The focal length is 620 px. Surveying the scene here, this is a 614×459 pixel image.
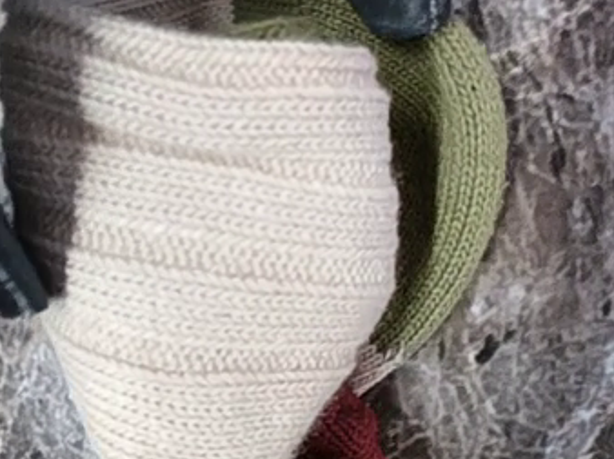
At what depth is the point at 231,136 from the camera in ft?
0.21

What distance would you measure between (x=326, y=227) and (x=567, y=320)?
0.186 ft

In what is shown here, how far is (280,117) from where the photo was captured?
0.07 metres

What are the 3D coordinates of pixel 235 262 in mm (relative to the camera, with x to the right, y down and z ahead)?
(-8, 4, 67)

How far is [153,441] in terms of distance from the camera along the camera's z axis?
2.63 inches

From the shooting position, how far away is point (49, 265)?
66 millimetres

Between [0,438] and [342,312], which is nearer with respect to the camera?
[342,312]

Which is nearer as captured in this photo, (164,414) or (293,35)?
(164,414)

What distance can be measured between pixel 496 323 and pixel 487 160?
29mm

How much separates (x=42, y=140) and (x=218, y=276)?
0.03 metres

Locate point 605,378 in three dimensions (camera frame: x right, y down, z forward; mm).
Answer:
(54, 28, 103)

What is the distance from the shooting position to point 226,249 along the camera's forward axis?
0.07 meters

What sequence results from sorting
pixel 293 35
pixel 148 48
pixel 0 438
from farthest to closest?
1. pixel 0 438
2. pixel 293 35
3. pixel 148 48

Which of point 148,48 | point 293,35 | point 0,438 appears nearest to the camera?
point 148,48

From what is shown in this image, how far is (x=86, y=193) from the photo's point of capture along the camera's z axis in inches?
2.53

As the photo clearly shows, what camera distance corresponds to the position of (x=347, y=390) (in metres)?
0.10

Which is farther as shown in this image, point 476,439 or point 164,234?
point 476,439

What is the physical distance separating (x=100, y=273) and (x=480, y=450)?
0.08 m

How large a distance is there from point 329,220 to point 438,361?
1.87 inches

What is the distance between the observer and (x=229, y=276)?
0.07 meters

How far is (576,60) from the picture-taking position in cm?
9.8

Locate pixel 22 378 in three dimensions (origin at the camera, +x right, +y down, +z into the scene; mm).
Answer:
(-56, 32, 115)
